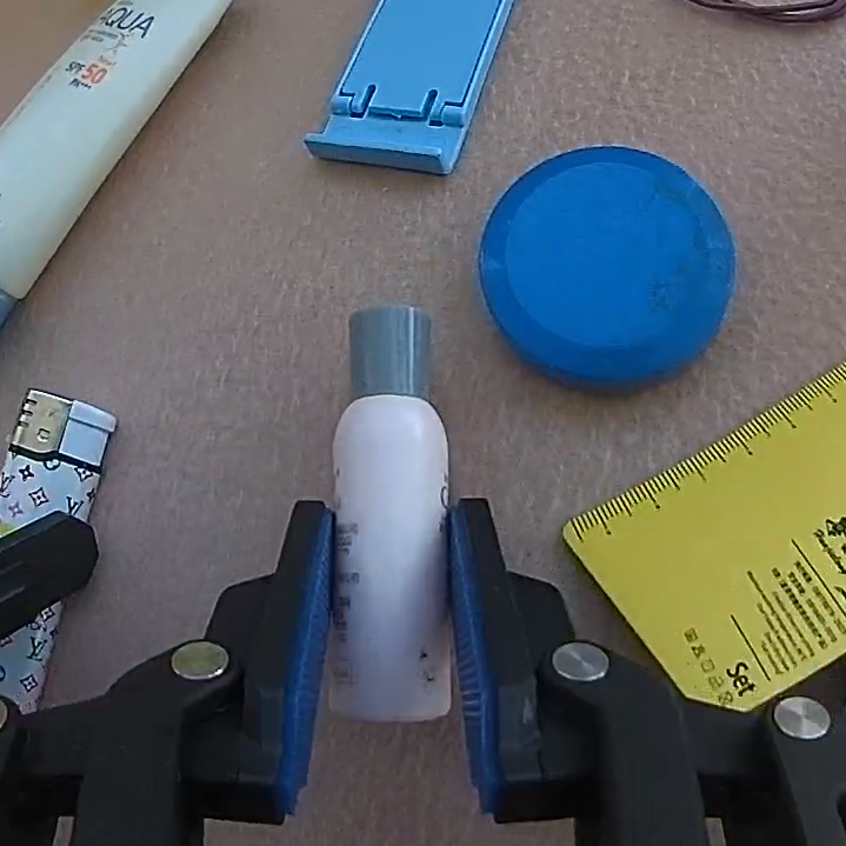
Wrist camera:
1. If this picture were rotated 180 degrees, would the grey cap at (x=387, y=333) end up to the left or right of the sunscreen tube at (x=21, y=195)?
left
2. Were the wrist camera rolled upside down about its lens axis, would the patterned lighter show up to the left or right of the grey cap at (x=387, y=333)?
right
3. Counting pixel columns from the left edge, does the sunscreen tube come after the middle column?
no
4. If you convert top-origin pixel y to y-up coordinates using y' = height - y, which has the smaller y', the sunscreen tube or the patterned lighter?
the patterned lighter
5. Turning the picture 90 degrees clockwise into portrait, which half would hold the patterned lighter, the top or bottom?
top
6. If the photo is trimmed a little at a time from the top, which of the sunscreen tube or the grey cap at (x=387, y=333) gets cut off first?
the sunscreen tube
